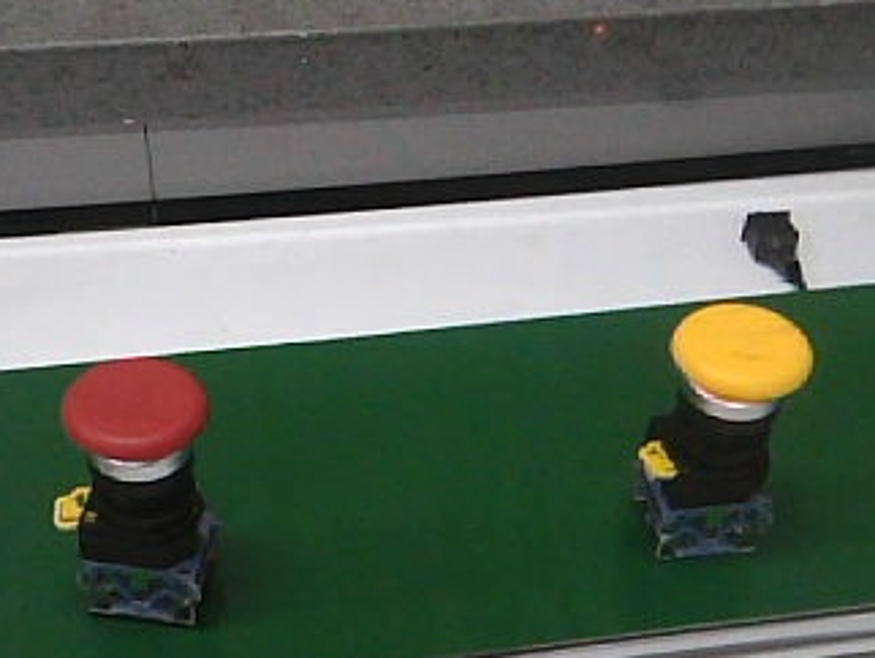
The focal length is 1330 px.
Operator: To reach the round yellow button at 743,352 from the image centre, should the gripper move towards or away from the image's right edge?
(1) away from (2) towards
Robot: 2
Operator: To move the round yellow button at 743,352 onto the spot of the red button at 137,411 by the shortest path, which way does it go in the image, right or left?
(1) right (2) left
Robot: 2
